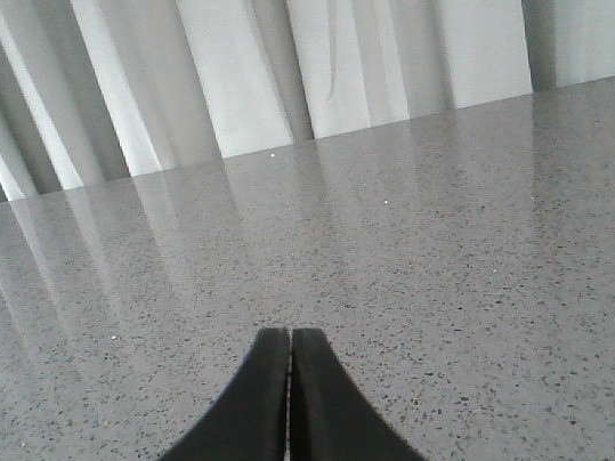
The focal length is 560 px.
* **depth at the surface at (329, 107) (inches):** 29
* **distance between the surface at (377, 188) and the surface at (373, 46) (inches):** 10
* **sensor-to-surface at (294, 265) distance (inches):** 17
* **depth to the surface at (459, 365) (inches):** 11
* **the surface at (373, 46) camera distance (inches):** 27
* **the surface at (492, 73) distance from viewpoint (inches):** 28
* **the surface at (406, 332) range from camera (inches):** 12
